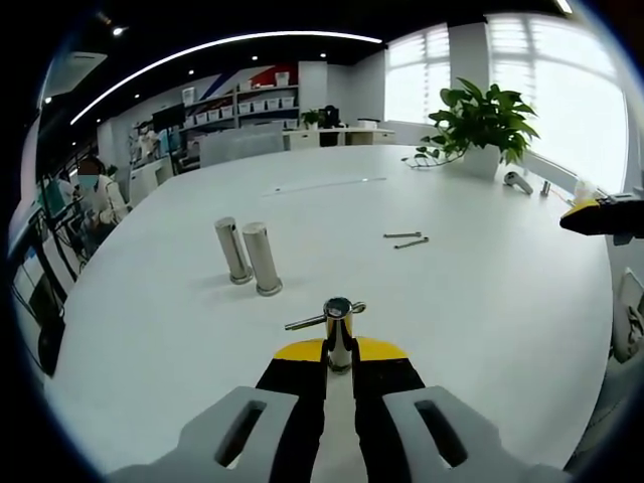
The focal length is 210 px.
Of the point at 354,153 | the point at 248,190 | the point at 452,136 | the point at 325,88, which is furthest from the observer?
the point at 325,88

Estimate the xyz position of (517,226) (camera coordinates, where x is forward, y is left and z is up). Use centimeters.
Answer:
(29.9, -35.0, 3.6)

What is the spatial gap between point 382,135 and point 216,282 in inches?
126.70

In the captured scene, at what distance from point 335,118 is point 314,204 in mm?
3509

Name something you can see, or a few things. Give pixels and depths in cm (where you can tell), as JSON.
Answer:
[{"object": "cotter pin", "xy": [308, 323]}, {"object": "potted plant", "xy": [481, 114], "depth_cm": 44.5}, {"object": "upright metal pin", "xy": [337, 329], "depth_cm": 10.2}]

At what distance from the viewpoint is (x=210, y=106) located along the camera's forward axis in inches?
136.54

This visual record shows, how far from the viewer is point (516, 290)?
0.173 m

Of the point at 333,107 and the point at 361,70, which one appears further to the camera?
the point at 361,70

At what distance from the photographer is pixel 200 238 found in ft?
0.894

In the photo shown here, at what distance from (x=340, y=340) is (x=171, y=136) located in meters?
4.027

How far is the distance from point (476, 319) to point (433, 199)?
286 millimetres

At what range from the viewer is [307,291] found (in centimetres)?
19.1

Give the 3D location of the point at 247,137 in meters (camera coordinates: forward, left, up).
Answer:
(0.872, 0.429, 0.523)

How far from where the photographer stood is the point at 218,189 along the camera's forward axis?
46.9cm

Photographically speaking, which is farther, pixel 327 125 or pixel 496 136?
pixel 327 125

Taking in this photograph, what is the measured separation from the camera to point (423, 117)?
271.0cm

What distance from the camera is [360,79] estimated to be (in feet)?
12.723

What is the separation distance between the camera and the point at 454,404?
4.5cm
